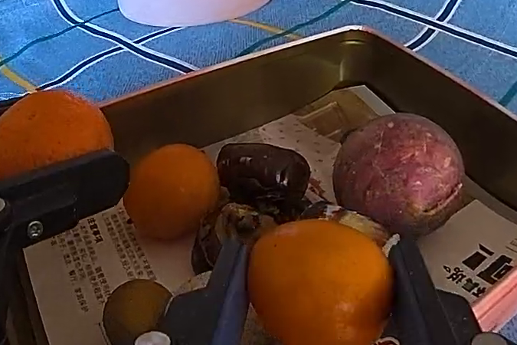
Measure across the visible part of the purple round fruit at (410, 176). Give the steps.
Actual size ≈ 5.0 cm
Edges: (344, 140), (462, 205)
Size in the image = √((462 − 344)² + (205 − 140)²) = 135 px
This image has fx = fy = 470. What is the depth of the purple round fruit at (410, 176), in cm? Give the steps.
Depth = focal length × actual size ÷ size in the image = 470 × 5.0 ÷ 135 = 17.4 cm
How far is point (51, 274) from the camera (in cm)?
16.2
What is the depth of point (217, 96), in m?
0.21
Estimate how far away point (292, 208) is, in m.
0.18
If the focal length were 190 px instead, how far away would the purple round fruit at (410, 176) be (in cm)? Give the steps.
Depth = focal length × actual size ÷ size in the image = 190 × 5.0 ÷ 135 = 7.0 cm
